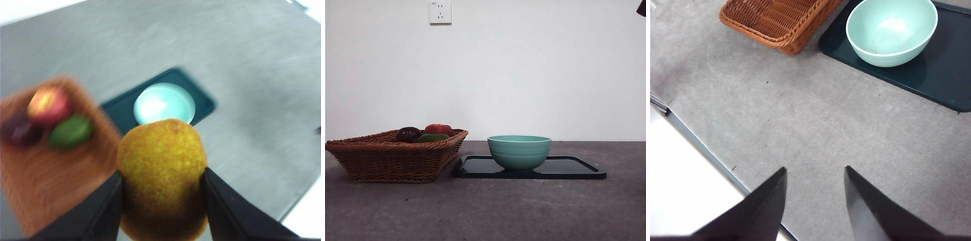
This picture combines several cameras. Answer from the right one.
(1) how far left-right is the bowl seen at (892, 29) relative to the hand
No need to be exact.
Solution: 13cm right
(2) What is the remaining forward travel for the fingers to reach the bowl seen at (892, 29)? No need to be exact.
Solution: 29cm
